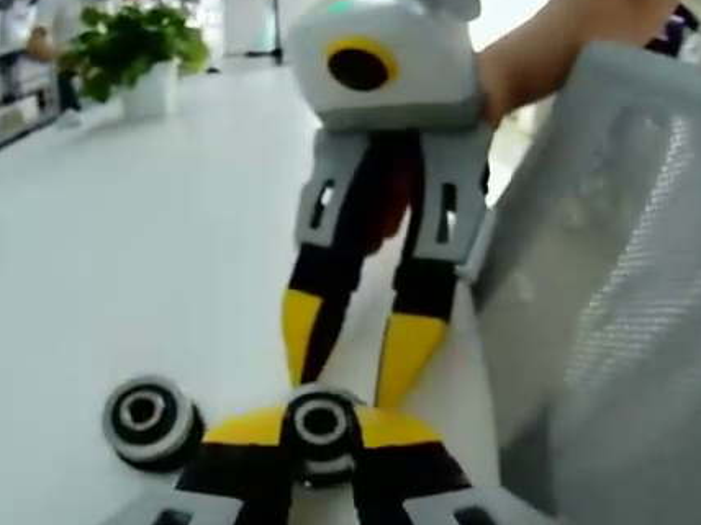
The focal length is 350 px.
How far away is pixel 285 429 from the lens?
10.4 centimetres

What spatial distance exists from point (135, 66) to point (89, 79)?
123 millimetres

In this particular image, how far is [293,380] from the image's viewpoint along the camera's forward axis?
0.15 m

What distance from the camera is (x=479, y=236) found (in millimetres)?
130

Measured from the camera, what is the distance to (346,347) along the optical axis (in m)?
0.18

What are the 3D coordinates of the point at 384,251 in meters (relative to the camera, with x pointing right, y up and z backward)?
(0.025, 0.008, -0.254)

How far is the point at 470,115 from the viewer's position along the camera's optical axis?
5.08 inches

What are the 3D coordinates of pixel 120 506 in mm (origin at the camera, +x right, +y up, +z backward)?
(-89, -102, -92)

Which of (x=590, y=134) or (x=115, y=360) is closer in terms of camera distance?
(x=115, y=360)

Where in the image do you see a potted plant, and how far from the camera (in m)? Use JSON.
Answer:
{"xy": [130, 41], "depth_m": 0.509}

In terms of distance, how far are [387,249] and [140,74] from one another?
2.222 ft

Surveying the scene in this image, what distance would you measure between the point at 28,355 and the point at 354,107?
23.4 cm

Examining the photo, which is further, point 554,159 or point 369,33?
point 554,159

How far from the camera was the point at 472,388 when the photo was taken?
0.16 m

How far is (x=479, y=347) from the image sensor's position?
18.1 centimetres

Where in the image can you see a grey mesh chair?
(662,337)

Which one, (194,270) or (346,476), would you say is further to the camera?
(194,270)

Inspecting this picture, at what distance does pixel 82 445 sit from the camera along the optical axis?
0.11m

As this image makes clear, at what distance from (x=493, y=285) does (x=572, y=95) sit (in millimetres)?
147
